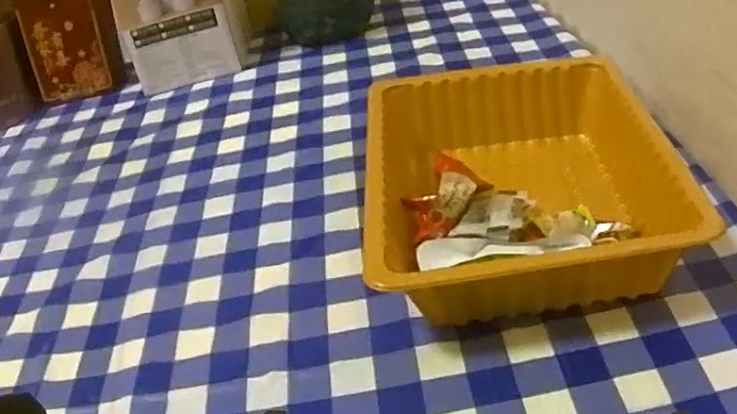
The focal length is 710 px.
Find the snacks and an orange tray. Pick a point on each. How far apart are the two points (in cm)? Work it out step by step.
Snacks: pixel (509, 221), depth ≈ 46.1 cm
Orange tray: pixel (386, 207), depth ≈ 45.4 cm
Offset across the image ≈ 8.0 cm
Depth offset = 46.1 − 45.4 = 0.7 cm
Distance = √(offset across the image² + depth offset²) = √(8.0² + 0.7²) = 8.0 cm
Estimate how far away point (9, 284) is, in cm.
52.4
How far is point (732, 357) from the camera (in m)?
0.405
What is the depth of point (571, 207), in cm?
53.7
